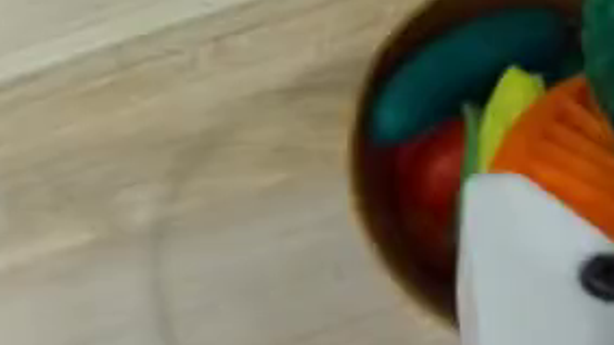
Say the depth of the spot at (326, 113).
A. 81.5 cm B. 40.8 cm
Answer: B. 40.8 cm
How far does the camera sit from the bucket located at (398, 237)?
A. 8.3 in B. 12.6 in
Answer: B. 12.6 in
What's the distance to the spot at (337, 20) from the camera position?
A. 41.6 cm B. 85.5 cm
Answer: A. 41.6 cm
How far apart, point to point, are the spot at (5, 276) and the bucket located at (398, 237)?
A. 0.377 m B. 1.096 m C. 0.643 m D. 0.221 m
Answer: D. 0.221 m
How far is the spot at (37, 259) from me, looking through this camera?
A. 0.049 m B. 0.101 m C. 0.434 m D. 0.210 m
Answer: C. 0.434 m
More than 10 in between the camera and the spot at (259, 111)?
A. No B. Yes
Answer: B. Yes
